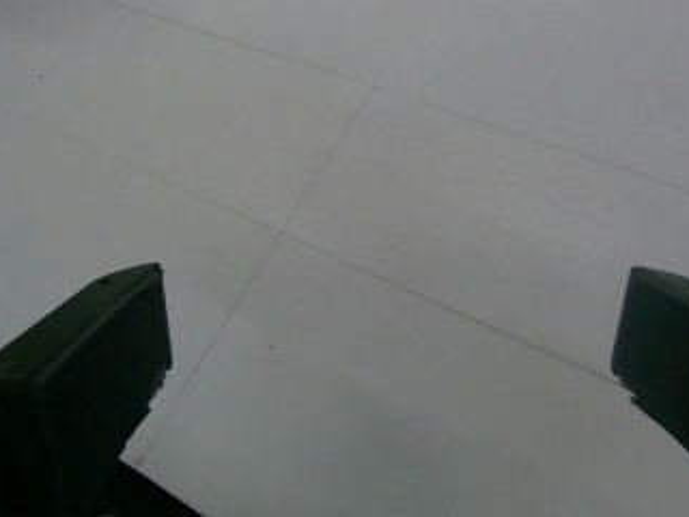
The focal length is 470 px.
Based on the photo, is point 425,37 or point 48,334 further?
point 425,37

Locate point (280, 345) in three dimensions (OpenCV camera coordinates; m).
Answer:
(-0.025, 0.035, 0.188)

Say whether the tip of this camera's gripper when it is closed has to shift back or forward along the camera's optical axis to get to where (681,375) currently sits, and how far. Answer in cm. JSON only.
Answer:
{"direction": "back", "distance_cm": 3.7}

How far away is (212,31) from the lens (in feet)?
0.87

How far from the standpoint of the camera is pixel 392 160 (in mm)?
219

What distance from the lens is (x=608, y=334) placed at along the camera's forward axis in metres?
0.18

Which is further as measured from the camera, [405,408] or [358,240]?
[358,240]

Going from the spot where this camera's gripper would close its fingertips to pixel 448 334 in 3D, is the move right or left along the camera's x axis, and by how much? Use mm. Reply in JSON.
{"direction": "right", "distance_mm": 32}

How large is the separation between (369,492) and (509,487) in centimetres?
4.8

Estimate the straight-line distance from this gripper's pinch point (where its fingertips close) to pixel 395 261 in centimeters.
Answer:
8.7

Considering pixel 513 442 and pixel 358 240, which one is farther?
pixel 358 240

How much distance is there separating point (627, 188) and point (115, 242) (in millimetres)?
231

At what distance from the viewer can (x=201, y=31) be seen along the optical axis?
267 mm

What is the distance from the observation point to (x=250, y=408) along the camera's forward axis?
0.18 m

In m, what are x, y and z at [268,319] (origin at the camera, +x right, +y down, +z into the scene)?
(-0.031, 0.025, 0.193)

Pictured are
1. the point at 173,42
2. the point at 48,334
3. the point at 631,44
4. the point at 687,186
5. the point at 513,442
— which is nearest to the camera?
the point at 48,334

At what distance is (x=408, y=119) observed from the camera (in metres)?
0.23

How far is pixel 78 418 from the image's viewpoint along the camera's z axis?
0.07 metres

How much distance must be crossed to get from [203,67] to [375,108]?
100 millimetres

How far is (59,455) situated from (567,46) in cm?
26.9

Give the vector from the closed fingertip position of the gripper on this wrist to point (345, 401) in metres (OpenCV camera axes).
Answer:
(-0.009, 0.048, 0.065)

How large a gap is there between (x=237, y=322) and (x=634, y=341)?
0.15 meters

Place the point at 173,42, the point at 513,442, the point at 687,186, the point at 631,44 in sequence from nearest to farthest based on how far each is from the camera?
1. the point at 513,442
2. the point at 687,186
3. the point at 631,44
4. the point at 173,42

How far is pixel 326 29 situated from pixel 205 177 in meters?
0.11

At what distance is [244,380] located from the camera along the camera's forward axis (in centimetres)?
18.4

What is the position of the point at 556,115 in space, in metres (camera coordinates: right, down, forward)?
(0.101, -0.068, 0.221)

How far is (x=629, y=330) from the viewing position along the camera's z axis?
0.09 metres
